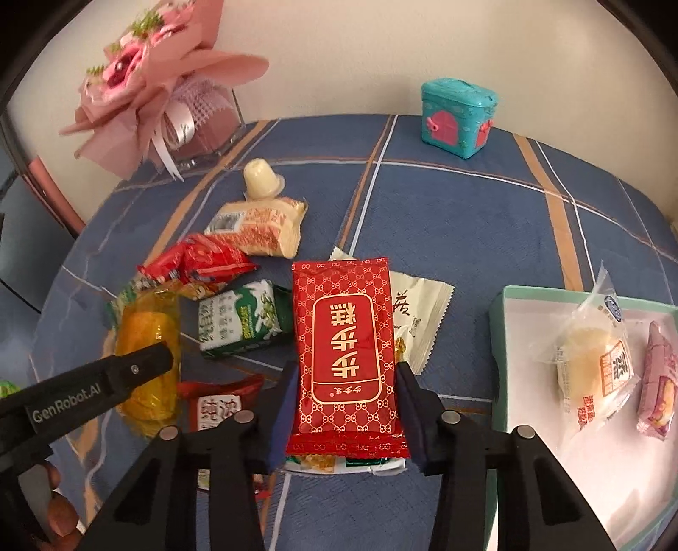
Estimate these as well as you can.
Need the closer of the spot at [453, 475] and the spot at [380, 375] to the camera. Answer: spot at [453, 475]
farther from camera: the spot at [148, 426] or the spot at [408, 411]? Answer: spot at [148, 426]
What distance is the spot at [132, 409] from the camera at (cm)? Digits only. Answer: 11.1
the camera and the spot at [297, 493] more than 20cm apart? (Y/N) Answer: N
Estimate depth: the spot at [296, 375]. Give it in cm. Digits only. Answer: 10.3
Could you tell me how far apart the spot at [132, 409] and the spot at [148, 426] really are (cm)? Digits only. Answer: 1.5
